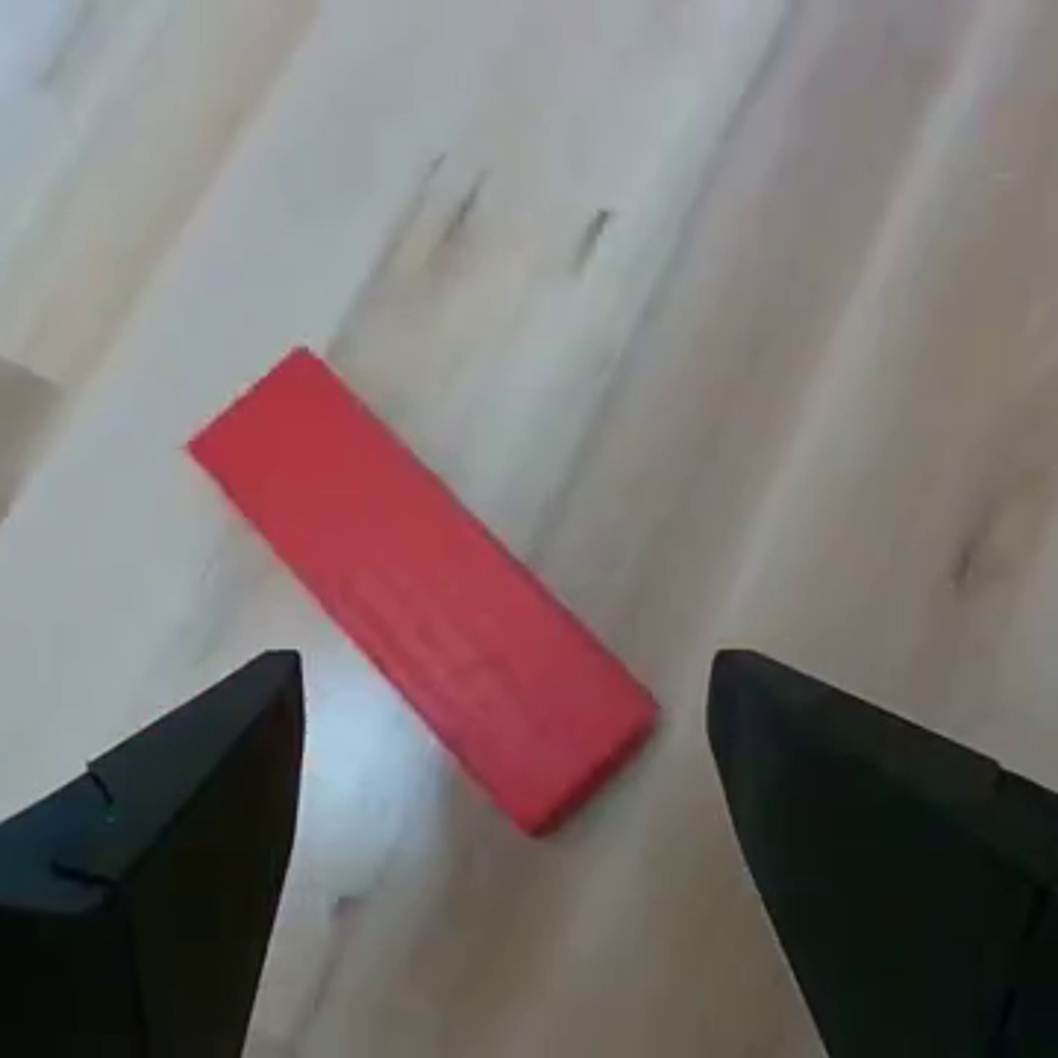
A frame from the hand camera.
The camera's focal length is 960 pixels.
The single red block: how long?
9.2 centimetres.
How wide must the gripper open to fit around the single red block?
2.9 centimetres.
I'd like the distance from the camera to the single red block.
15.7 centimetres.
